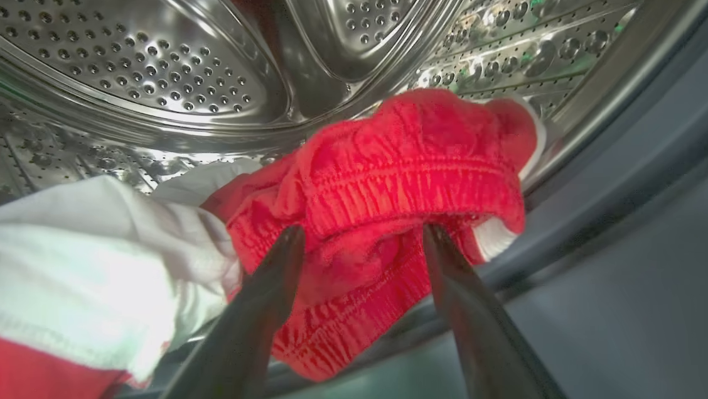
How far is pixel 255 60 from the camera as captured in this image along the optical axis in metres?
0.337

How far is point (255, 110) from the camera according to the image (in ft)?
1.219

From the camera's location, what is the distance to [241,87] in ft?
1.153

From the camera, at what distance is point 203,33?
30.9 cm

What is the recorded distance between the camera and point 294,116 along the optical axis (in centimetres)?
39.3
